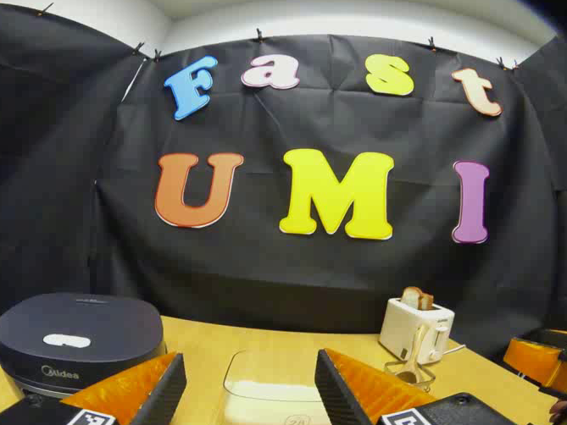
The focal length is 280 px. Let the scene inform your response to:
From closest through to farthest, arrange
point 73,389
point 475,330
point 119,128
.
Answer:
point 73,389, point 475,330, point 119,128

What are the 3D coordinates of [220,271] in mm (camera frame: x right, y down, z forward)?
(-190, 202, 781)

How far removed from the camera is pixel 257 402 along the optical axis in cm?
25.1

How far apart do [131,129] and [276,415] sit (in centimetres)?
112.7

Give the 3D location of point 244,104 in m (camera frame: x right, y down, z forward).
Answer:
(-0.130, -0.446, 0.893)

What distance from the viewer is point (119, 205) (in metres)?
0.832

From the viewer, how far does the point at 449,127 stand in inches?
28.45

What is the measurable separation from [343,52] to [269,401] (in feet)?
3.797

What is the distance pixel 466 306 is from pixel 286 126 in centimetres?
87.0

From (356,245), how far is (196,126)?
2.380 ft

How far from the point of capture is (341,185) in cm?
76.9

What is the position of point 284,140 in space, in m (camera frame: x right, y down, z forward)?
(0.006, -0.263, 0.830)

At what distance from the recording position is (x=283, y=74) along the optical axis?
2.888 ft

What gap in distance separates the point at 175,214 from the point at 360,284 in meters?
0.637

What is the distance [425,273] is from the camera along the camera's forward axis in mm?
705

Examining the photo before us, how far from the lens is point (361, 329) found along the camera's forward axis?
744 mm

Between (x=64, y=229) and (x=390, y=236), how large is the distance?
3.553 ft

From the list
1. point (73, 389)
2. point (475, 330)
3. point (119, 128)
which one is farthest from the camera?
point (119, 128)

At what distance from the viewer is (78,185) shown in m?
0.783

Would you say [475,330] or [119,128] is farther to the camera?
[119,128]

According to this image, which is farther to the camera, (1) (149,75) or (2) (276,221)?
(1) (149,75)

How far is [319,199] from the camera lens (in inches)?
30.61

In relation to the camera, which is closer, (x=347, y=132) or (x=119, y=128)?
(x=347, y=132)
